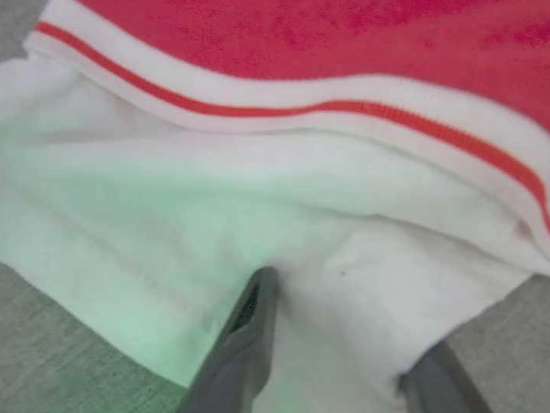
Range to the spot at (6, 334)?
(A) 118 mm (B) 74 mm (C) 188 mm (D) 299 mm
(A) 118 mm
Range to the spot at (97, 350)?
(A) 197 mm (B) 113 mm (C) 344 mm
(B) 113 mm
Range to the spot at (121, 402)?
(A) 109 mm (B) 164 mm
(A) 109 mm
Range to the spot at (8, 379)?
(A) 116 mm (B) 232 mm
(A) 116 mm
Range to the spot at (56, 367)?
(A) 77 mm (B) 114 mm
(B) 114 mm
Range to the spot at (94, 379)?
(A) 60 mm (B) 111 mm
(B) 111 mm
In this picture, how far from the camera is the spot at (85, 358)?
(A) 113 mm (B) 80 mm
(A) 113 mm
